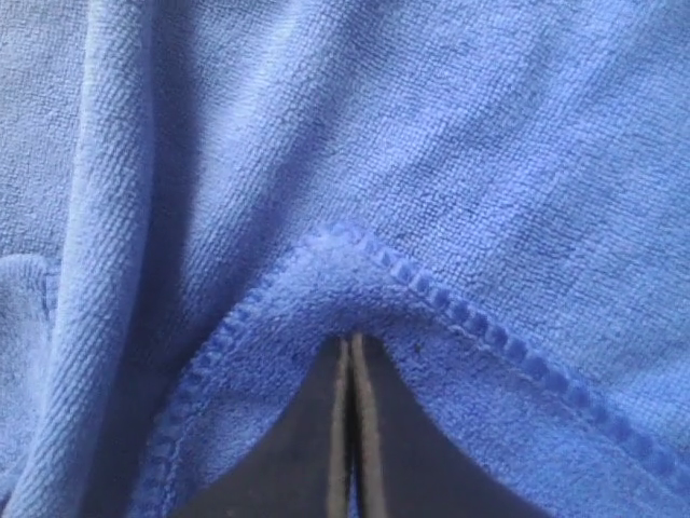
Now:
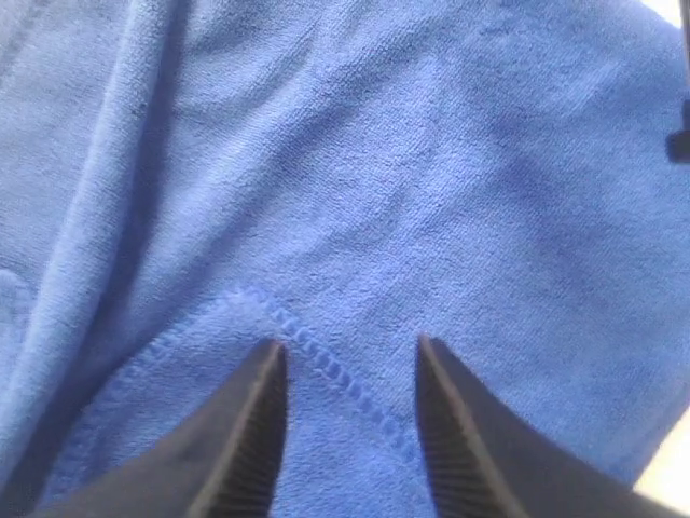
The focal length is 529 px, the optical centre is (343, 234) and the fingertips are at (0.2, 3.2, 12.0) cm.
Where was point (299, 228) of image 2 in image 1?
[394, 130]
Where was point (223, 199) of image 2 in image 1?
[279, 106]
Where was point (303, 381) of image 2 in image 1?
[436, 345]
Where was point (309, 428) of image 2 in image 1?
[457, 408]
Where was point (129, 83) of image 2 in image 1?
out of view
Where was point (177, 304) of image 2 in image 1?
[249, 264]
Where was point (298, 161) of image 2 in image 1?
[376, 31]
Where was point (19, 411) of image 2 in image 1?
[56, 444]
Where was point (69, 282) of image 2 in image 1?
[91, 257]
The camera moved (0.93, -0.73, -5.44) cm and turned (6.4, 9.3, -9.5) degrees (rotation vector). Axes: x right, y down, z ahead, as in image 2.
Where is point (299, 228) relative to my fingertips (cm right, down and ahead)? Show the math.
In image 1: (394, 130)
Lens distortion: small
Corrected for the turn = (394, 130) rotated by (-6.4, -9.3, 9.5) degrees = (319, 193)
Shift in y = 193 - 228 = -35 px
Pixels from centre = 193 - 234 = -41 px
Depth = (focal length * move down - pixels from centre * move ahead) / shift = (529 * (-0.73) - (-41) * (-5.44)) / (-35) = (-386.17 - 223.04) / (-35) = -609.21 / (-35) = 17.4 cm
Right of the camera = (x - centre x) * depth / focal length = (299 - 343) * 17.4 / 529 = -1.4 cm
Down from the camera = (y - centre y) * depth / focal length = (228 - 234) * 17.4 / 529 = -0.2 cm
From the fingertips = (right, down, depth) - fingertips = (-1.4, -0.2, 17.4) - (0.2, 3.2, 12.0) = (-1.6, -3.4, 5.4) cm
Between the fingers? no
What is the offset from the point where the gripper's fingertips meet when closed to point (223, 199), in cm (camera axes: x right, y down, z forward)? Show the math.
In image 1: (279, 106)
Lens distortion: small
Corrected for the turn = (279, 106) rotated by (-6.4, -9.3, 9.5) degrees = (210, 148)
Shift in y = 148 - 199 = -51 px
Pixels from centre = 148 - 234 = -86 px
Depth = (focal length * move down - pixels from centre * move ahead) / shift = (529 * (-0.73) - (-86) * (-5.44)) / (-51) = (-386.17 - 467.84) / (-51) = -854.01 / (-51) = 16.7 cm
Right of the camera = (x - centre x) * depth / focal length = (223 - 343) * 16.7 / 529 = -3.8 cm
Down from the camera = (y - centre y) * depth / focal length = (199 - 234) * 16.7 / 529 = -1.1 cm
From the fingertips = (right, down, depth) - fingertips = (-3.8, -1.1, 16.7) - (0.2, 3.2, 12.0) = (-4.0, -4.3, 4.7) cm
Between the fingers? no
